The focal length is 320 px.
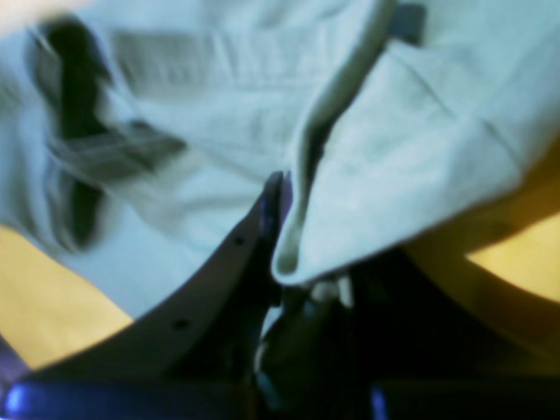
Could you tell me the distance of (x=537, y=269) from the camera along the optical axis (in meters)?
0.086

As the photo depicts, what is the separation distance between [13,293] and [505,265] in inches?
14.46

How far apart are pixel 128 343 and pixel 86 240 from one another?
169mm

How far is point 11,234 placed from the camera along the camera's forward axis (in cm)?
29.1

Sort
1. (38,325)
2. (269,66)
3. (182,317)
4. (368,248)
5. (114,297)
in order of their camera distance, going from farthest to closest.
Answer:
(38,325) > (114,297) > (269,66) > (368,248) > (182,317)

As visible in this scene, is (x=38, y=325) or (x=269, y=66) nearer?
(x=269, y=66)

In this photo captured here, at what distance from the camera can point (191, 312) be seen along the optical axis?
0.202 feet

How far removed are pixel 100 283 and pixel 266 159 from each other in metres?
0.138

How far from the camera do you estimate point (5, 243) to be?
30.1cm

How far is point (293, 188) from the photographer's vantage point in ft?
0.340

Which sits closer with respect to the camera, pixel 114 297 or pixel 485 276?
pixel 485 276

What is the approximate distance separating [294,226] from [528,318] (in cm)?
7.4

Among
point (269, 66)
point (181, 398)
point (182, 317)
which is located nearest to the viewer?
point (181, 398)

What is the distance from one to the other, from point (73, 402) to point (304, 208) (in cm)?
7.1

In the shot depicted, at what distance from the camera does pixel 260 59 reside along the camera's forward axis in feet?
0.403

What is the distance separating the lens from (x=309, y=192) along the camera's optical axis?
0.103 metres

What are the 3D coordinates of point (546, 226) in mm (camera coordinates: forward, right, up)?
(83, 75, -4)

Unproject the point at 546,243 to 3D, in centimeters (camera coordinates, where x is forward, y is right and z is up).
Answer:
(8.5, 7.6, -1.0)

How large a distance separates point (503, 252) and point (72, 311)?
10.18 inches

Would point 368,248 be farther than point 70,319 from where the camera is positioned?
No

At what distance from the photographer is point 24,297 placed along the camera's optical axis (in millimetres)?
282

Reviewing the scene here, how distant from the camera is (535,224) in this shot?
8.4cm

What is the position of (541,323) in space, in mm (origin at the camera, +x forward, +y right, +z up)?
(86, 76, -33)
